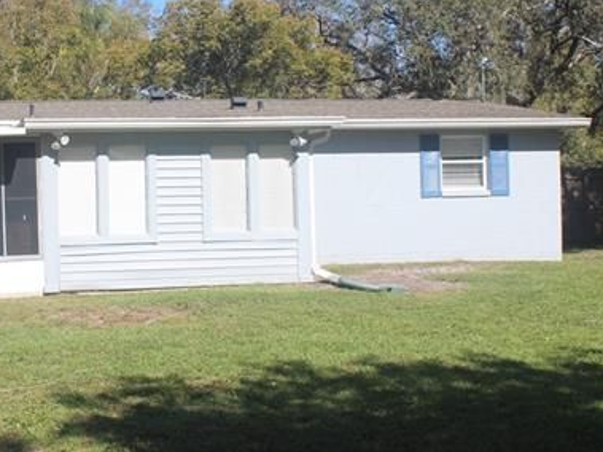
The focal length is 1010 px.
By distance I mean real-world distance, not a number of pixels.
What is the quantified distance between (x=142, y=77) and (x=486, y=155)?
12.0 metres

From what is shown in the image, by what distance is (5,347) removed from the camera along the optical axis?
922 cm

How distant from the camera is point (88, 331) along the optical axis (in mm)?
10299

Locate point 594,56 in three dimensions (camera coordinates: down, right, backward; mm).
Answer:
(-3974, 6781, -24165)

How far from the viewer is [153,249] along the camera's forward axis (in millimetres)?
14001

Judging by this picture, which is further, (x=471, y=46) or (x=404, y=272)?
(x=471, y=46)

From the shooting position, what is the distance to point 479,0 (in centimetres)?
2540

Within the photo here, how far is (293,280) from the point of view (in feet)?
47.8

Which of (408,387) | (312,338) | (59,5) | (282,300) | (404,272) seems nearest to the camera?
(408,387)

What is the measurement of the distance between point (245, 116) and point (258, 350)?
5.83 meters

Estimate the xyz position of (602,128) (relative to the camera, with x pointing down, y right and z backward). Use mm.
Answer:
(-2239, 6751, -23557)

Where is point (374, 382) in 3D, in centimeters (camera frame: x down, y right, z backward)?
(118, 54, -779)

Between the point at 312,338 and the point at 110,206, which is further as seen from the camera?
the point at 110,206

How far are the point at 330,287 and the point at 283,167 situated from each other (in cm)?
188

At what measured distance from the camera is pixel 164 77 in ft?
88.8

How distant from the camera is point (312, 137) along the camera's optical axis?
1491 centimetres

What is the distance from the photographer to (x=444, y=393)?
7421mm

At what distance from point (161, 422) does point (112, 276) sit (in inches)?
296

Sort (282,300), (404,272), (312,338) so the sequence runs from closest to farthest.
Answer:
(312,338), (282,300), (404,272)

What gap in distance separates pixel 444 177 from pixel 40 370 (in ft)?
38.6

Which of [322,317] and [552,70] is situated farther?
[552,70]

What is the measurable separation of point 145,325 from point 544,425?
523 cm

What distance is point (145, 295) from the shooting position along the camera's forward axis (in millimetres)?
13296
